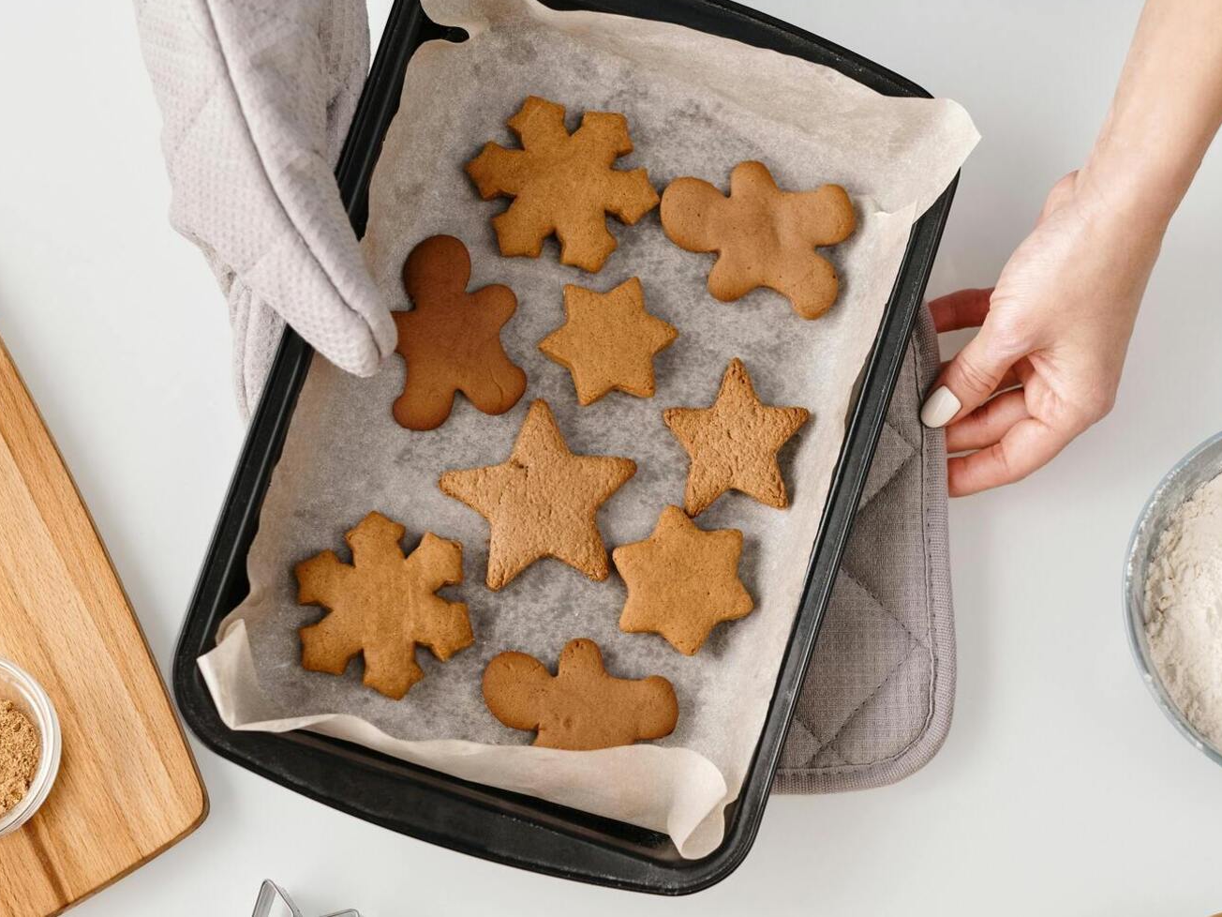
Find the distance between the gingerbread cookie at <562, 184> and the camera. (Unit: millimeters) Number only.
606

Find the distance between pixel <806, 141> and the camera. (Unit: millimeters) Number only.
616

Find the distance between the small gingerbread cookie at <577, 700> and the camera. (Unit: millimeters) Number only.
568

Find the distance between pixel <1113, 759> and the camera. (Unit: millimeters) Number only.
618

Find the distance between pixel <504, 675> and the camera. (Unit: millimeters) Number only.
570

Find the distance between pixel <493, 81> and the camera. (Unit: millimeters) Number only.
618

